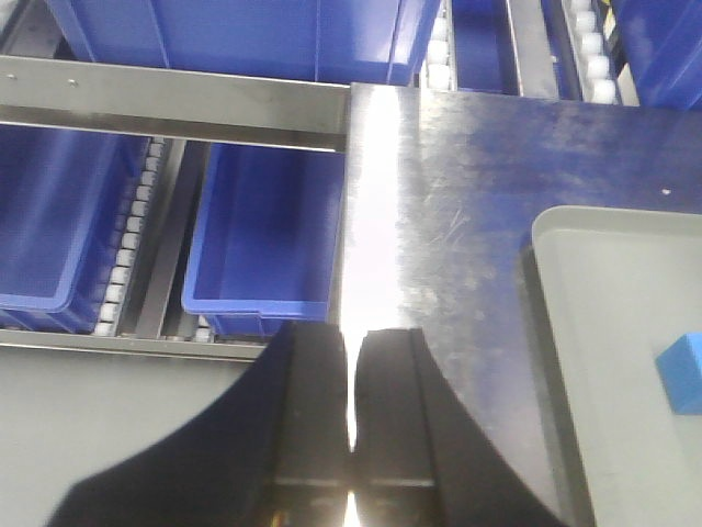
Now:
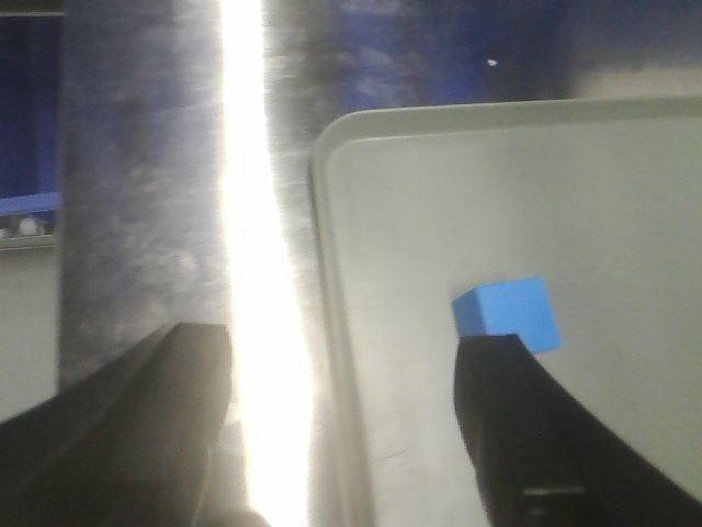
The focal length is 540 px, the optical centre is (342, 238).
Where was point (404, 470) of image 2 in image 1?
[622, 488]
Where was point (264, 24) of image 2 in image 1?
[483, 150]
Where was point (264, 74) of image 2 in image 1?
[482, 180]
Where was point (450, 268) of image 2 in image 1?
[649, 331]
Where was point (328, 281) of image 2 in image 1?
[544, 324]
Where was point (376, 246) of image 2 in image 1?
[582, 306]
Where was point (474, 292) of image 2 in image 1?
[684, 337]
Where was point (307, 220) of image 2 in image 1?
[522, 281]
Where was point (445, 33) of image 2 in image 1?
[623, 168]
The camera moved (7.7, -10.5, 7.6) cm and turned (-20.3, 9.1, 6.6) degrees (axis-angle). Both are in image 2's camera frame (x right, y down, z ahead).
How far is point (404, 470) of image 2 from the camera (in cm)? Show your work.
In image 1: (622, 488)
Lens distortion: small
Without the rotation = (622, 488) rotated by (20.3, -9.1, -6.6) degrees = (516, 249)
Parallax in y = 249 - 470 = -221 px
Pixels from centre = 249 - 238 = 11 px
Depth = (focal length × move down - pixels from centre × move ahead) / parallax = (540 × (-10.5) - 11 × 7.6) / (-221) = (-5670 - 83.6) / (-221) = -5753.6 / (-221) = 26.0 cm
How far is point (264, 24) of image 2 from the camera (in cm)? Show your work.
In image 1: (483, 150)
Lens distortion: small
Without the rotation = (483, 150) rotated by (20.3, -9.1, -6.6) degrees = (383, -75)
Parallax in x = 383 - 264 = 119 px
Pixels from centre = 383 - 342 = 41 px
Depth = (focal length × move right - pixels from centre × move ahead) / parallax = (540 × 7.7 - 41 × 7.6) / 119 = (4158 - 311.6) / 119 = 3846.4 / 119 = 32.3 cm
